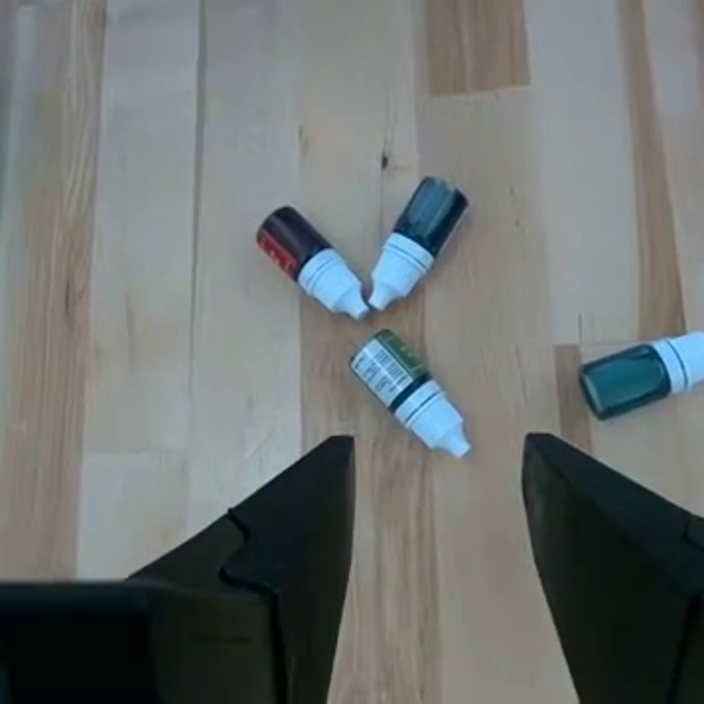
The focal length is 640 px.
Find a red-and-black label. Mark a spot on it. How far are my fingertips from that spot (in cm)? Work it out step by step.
Where the fingertips would meet: at (443, 467), depth: about 11.0 cm
Red-and-black label: at (290, 241), depth: about 22.4 cm
Ahead = object depth - fingertip depth = 22.4 - 11.0 = 11.4 cm
Right of the fingertips: about -4.3 cm
Down from the fingertips: about -5.9 cm
Total distance = sqrt(ahead^2 + right^2 + down^2) = sqrt(11.4^2 + (-4.3)^2 + (-5.9)^2) = 13.5 cm
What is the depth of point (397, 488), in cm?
22.0
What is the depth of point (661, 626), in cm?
6.2
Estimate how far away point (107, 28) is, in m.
0.28
